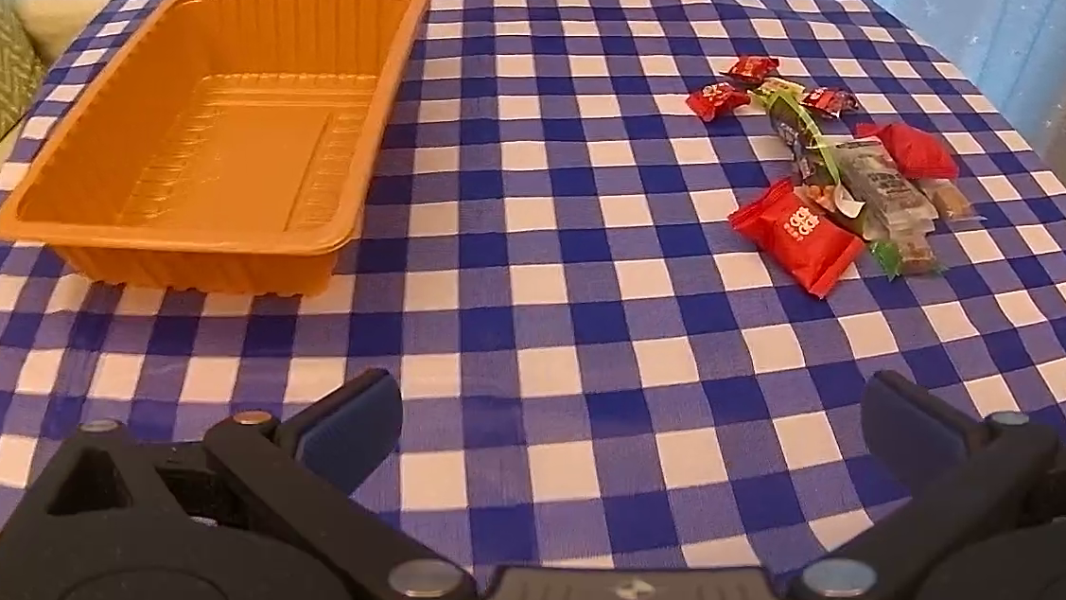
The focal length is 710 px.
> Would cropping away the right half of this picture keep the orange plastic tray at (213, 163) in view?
yes
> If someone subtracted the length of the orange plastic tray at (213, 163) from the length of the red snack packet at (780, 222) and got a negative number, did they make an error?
no
